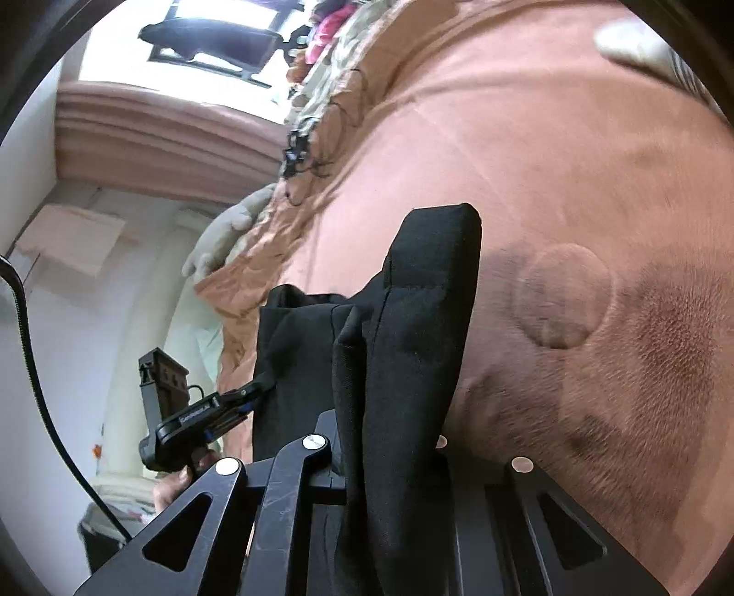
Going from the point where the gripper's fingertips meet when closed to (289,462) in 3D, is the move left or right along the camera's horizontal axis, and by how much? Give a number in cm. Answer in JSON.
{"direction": "left", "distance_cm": 2.4}

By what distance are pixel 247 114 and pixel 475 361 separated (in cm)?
168.3

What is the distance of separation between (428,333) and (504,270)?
92 millimetres

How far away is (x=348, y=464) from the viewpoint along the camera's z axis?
7.3 cm

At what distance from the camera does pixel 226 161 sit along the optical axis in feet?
4.435

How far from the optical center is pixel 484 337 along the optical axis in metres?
0.144

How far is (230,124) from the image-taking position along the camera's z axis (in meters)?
1.151

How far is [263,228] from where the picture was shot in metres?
0.907

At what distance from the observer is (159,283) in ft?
4.503

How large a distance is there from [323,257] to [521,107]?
14.22 inches

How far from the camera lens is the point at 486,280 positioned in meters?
0.153

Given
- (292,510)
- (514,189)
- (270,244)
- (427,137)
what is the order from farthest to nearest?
(270,244) → (427,137) → (514,189) → (292,510)

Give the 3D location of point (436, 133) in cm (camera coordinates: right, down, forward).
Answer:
(6.8, -19.1, 24.6)

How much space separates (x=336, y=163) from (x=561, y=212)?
56.2cm

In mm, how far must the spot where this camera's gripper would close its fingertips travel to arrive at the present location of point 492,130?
210

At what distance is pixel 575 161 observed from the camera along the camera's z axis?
0.110 metres

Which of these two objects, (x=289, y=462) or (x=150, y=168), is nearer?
(x=289, y=462)

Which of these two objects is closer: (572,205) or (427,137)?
(572,205)

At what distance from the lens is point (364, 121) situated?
0.489 meters

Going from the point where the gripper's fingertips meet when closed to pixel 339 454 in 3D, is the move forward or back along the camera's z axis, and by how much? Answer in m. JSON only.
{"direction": "back", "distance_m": 0.051}

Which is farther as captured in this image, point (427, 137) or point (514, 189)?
point (427, 137)

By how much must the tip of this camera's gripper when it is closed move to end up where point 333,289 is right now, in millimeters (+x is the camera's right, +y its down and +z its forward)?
(-50, -71, 235)

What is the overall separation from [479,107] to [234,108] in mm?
1568

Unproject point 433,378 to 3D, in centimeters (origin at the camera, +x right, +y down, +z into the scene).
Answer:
(1.7, 1.7, 7.4)

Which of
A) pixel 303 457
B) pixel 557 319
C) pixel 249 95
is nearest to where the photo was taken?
pixel 303 457

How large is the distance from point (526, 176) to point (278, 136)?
5.208 ft

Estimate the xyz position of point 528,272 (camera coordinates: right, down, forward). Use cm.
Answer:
(8.1, -2.3, 12.9)
